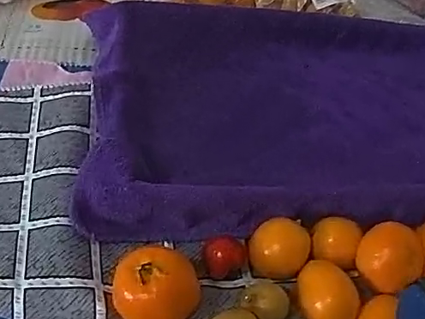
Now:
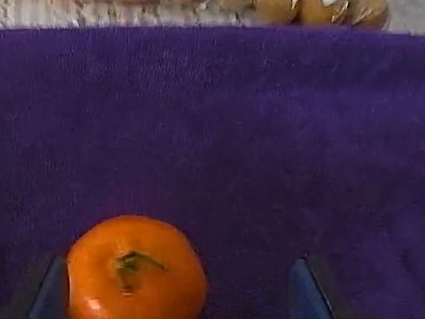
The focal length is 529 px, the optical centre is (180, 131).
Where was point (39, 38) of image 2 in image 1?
[167, 4]
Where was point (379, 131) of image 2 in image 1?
[343, 67]
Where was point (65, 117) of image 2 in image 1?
[177, 38]
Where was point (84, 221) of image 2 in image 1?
[184, 79]
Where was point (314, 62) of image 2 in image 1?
[303, 28]
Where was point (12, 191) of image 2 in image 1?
[152, 60]
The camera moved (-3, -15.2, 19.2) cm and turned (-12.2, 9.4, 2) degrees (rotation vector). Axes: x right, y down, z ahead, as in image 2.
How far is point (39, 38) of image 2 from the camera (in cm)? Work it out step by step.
In image 1: (167, 4)
Lens distortion: too large to triangulate
Depth ≈ 18.6 cm
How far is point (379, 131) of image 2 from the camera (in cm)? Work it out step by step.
In image 1: (343, 67)
Lens distortion: too large to triangulate
Depth ≈ 23.8 cm
